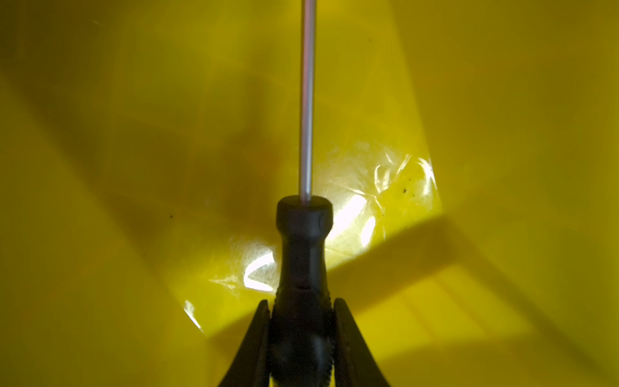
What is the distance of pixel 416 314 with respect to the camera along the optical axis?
116 millimetres

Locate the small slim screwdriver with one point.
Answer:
(303, 241)

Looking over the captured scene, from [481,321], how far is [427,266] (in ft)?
0.111

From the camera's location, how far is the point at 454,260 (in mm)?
119

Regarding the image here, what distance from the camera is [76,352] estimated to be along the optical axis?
3.14 inches

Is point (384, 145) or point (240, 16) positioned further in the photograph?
point (384, 145)

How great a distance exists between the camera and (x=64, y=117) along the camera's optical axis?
0.093m

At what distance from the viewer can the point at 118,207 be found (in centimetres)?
10.5

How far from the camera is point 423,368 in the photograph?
0.323 feet

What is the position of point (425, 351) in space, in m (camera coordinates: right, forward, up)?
(0.058, 0.103, -0.072)

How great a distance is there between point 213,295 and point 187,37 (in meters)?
0.122

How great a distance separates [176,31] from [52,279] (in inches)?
4.05

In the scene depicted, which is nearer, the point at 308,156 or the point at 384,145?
the point at 308,156

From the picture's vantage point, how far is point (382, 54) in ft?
0.325

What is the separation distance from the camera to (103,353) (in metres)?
0.088

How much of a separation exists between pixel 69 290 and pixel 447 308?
0.555ft

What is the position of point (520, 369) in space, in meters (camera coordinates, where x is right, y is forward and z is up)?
(0.082, 0.082, -0.064)
